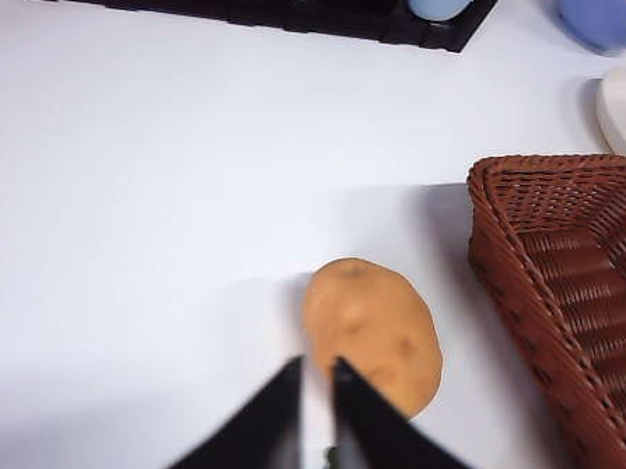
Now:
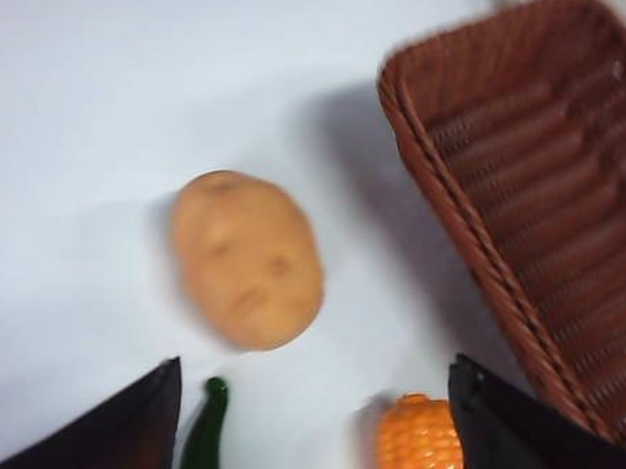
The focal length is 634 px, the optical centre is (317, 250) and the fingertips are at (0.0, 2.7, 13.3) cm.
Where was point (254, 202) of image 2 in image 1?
[383, 288]
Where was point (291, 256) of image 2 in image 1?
[416, 340]
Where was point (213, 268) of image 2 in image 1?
[347, 344]
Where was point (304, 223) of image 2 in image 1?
[426, 310]
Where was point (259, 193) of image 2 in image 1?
[388, 281]
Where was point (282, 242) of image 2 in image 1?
[408, 326]
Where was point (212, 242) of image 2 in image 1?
[346, 321]
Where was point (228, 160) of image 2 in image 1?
[354, 248]
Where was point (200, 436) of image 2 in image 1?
out of view
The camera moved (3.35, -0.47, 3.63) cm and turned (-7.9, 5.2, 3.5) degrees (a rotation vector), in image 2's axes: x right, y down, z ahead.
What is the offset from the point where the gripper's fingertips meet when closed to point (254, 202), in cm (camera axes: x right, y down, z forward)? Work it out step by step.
Match in image 1: (383, 288)
Lens distortion: small
Corrected for the turn = (383, 288) rotated by (7.9, -5.2, -3.5) degrees = (325, 198)
Disparity in x = 325 - 254 = 71 px
Pixels from centre = 325 - 317 = 8 px
Depth = (focal length × move right - pixels from centre × move ahead) / disparity = (634 × 3.35 - 8 × 3.63) / 71 = (2123.9 - 29.04) / 71 = 2094.86 / 71 = 29.5 cm
Right of the camera = (x - centre x) × depth / focal length = (254 - 317) × 29.5 / 634 = -2.9 cm
Down from the camera = (y - centre y) × depth / focal length = (202 - 250) × 29.5 / 634 = -2.2 cm
Offset = (right, down, depth) - fingertips = (-2.9, -2.2, 29.5) - (0.0, 2.7, 13.3) = (-2.9, -4.9, 16.2) cm
Would the fingertips close on that exact spot? no
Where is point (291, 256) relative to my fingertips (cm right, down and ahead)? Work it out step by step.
Match in image 1: (416, 340)
Lens distortion: small
Corrected for the turn = (416, 340) rotated by (7.9, -5.2, -3.5) degrees = (360, 247)
Disparity in x = 360 - 291 = 69 px
Pixels from centre = 360 - 317 = 43 px
Depth = (focal length × move right - pixels from centre × move ahead) / disparity = (634 × 3.35 - 43 × 3.63) / 69 = (2123.9 - 156.09) / 69 = 1967.81 / 69 = 28.5 cm
Right of the camera = (x - centre x) × depth / focal length = (291 - 317) × 28.5 / 634 = -1.2 cm
Down from the camera = (y - centre y) × depth / focal length = (256 - 250) × 28.5 / 634 = 0.3 cm
Offset = (right, down, depth) - fingertips = (-1.2, 0.3, 28.5) - (0.0, 2.7, 13.3) = (-1.2, -2.4, 15.2) cm
Would the fingertips close on that exact spot? no
